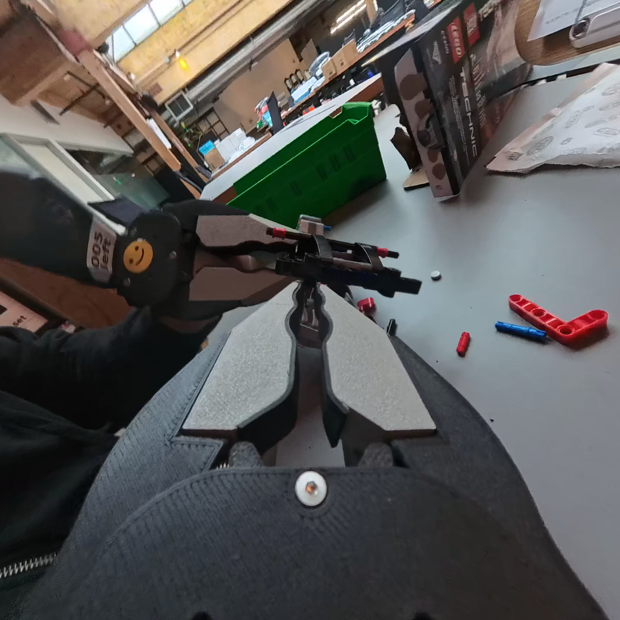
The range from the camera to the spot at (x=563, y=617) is 37 millimetres.
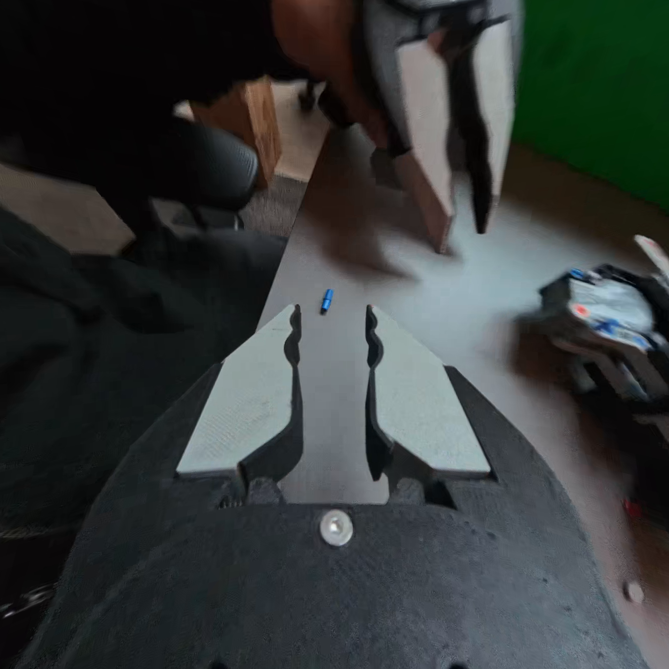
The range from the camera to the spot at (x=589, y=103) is 193 millimetres.
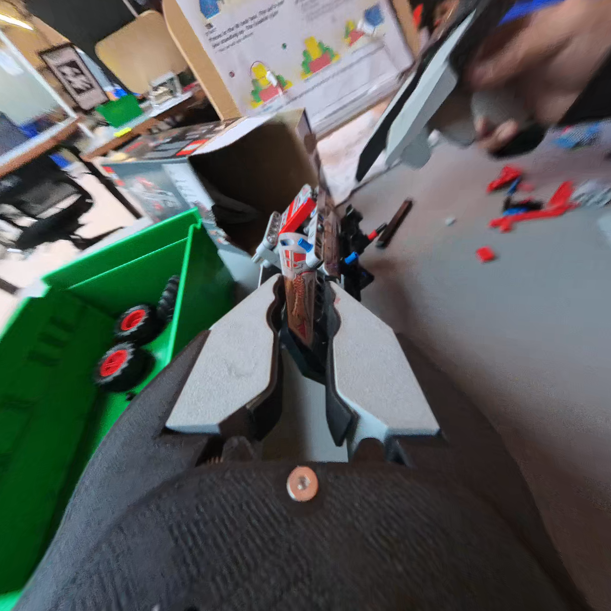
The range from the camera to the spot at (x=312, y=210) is 169 millimetres.
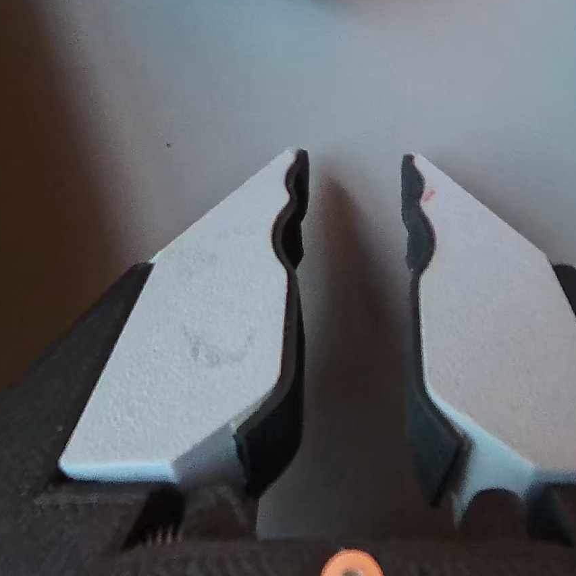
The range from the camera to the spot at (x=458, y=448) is 70 millimetres.
